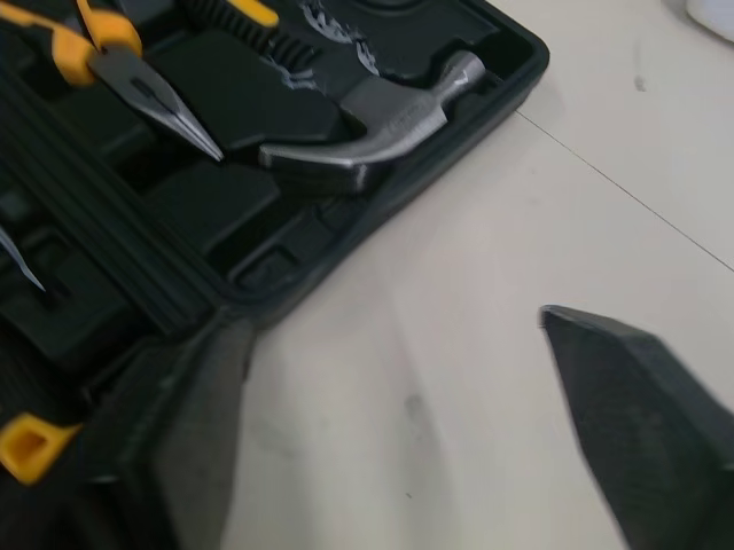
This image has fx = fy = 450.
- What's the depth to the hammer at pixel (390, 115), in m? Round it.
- 0.18 meters
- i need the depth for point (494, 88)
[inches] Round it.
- 8 inches
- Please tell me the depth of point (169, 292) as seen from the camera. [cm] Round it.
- 14 centimeters
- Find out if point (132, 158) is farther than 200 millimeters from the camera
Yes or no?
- No
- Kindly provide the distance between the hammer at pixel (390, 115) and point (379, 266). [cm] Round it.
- 6 centimeters
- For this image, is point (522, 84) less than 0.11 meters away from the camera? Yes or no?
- No
